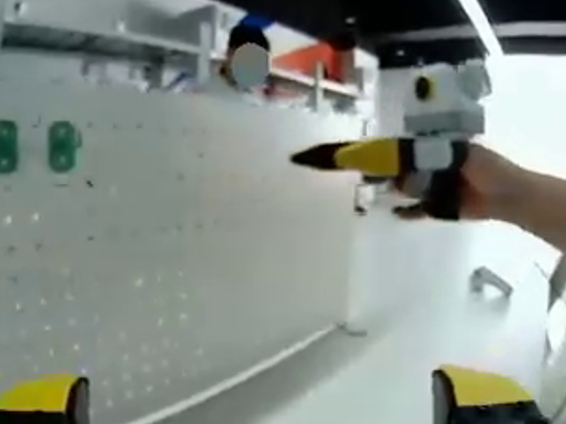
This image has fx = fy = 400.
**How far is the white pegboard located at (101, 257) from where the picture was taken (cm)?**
33.8 cm

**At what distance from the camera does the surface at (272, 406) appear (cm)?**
45.5 cm

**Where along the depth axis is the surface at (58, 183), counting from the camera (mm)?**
296 mm

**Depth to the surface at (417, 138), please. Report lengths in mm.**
295 mm

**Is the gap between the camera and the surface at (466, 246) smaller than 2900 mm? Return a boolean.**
true

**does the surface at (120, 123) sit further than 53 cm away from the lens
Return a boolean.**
false

